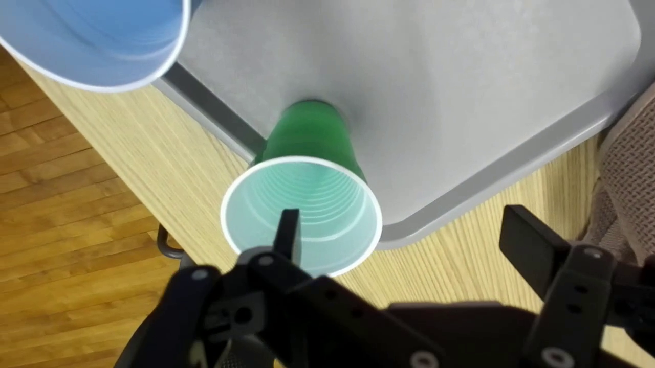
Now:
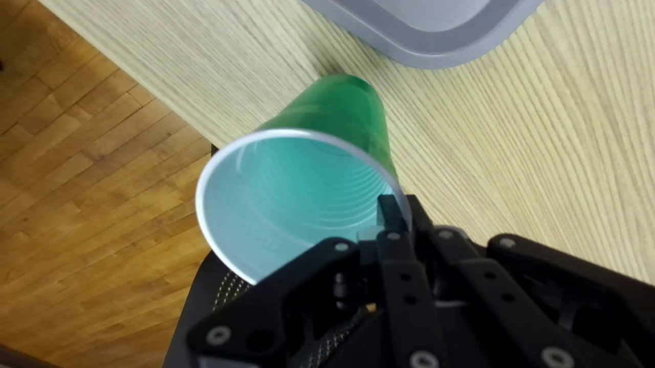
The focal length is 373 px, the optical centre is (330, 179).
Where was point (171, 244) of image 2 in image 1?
[87, 279]
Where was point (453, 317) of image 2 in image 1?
on the gripper
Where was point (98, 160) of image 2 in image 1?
[35, 183]
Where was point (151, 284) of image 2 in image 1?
[49, 317]
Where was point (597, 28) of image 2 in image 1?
[472, 242]
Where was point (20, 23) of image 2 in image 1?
out of view
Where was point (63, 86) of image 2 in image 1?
[22, 108]
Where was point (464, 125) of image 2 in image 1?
[383, 280]
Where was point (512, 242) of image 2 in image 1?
on the gripper
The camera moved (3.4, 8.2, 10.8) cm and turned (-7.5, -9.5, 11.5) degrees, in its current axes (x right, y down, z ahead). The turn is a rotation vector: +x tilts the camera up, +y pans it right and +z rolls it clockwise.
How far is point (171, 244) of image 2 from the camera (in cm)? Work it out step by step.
In image 1: (87, 279)
Lens distortion: small
Corrected for the turn = (87, 279) rotated by (7.5, 9.5, -11.5) degrees = (189, 258)
Disparity in x = 189 - 171 = 18 px
Pixels from centre = 189 - 330 = -141 px
Depth = (focal length · move right - pixels from centre · move ahead) / disparity = (373 · 3.4 - (-141) · 10.8) / 18 = (1268.2 - (-1522.8)) / 18 = 2791 / 18 = 155.1 cm
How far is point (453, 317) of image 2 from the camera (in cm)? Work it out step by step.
In image 1: it moves with the camera, so can't triangulate
Depth by eye ≈ 9.2 cm
